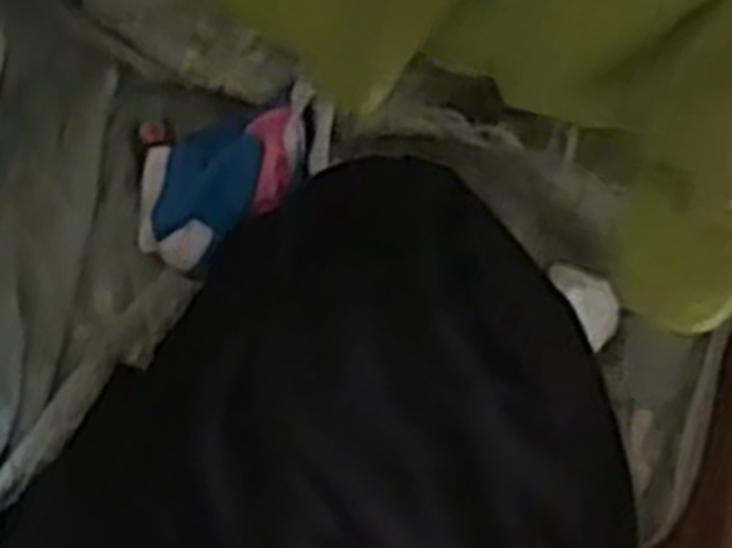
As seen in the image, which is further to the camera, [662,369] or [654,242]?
[662,369]

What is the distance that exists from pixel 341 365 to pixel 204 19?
28.4cm

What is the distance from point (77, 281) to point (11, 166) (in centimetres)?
9.1

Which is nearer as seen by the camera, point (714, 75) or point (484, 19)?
point (714, 75)

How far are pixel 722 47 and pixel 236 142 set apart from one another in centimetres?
47.7

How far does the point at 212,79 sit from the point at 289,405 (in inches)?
10.07

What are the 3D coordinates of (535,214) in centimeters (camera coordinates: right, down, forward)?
(11.4, -4.0, 93.9)

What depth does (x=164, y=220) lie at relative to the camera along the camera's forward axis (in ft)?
2.937

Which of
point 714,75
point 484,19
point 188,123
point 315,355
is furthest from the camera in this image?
point 188,123

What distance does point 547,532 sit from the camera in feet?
2.665

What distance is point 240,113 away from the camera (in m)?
0.933

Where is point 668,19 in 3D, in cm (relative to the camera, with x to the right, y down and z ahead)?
(10.7, -9.1, 50.3)

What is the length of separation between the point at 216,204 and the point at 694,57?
1.488 ft

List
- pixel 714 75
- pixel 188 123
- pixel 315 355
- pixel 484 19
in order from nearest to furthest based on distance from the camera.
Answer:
1. pixel 714 75
2. pixel 484 19
3. pixel 315 355
4. pixel 188 123

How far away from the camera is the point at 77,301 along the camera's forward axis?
2.891 ft

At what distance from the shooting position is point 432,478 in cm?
78.8

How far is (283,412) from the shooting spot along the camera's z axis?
796mm

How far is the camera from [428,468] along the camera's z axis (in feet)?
2.588

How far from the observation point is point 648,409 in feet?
2.882

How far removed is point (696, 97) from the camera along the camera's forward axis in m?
0.509

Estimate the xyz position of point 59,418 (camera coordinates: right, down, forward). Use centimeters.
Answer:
(-19.9, 9.4, 85.8)

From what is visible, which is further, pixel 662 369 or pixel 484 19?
pixel 662 369

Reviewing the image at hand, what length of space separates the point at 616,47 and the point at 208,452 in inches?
14.93
